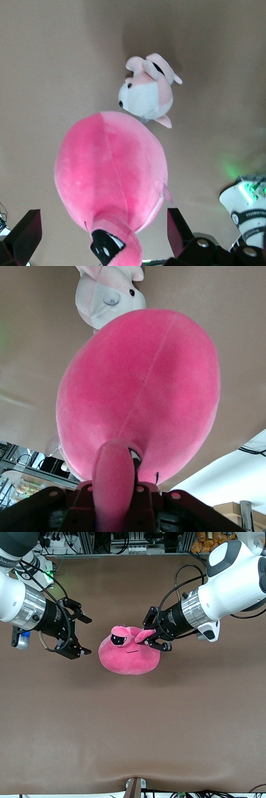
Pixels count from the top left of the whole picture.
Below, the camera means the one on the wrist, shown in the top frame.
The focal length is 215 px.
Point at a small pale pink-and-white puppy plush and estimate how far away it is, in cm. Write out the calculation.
Location: (147, 94)
Edge pixels: (124, 81), (172, 93)
Size in the image = sqrt((172 - 124)^2 + (93 - 81)^2) = 49 px
Physical size: about 10.8 cm
Depth = focal length * physical size / size in the image = 215 * 10.8 / 49 = 47.4 cm
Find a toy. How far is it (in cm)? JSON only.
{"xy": [112, 172], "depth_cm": 21.9}
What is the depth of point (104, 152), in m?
0.23
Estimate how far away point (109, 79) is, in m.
0.56
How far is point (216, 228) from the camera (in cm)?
106.3
